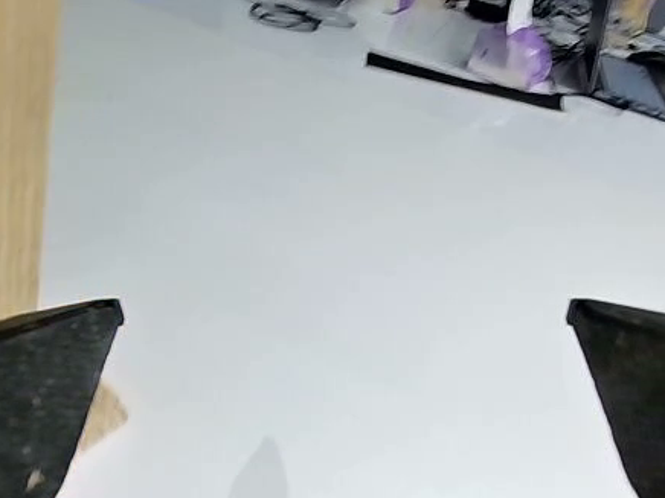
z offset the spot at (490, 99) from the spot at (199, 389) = 35.1 centimetres
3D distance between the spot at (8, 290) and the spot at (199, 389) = 9.0 centimetres
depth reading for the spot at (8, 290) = 13.6 centimetres
